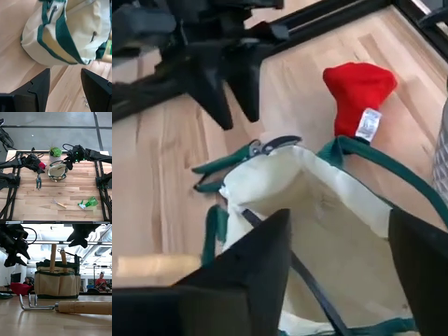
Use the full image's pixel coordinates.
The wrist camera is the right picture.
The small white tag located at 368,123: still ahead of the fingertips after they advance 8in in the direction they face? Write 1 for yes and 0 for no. 1
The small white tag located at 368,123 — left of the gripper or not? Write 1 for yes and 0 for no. 0
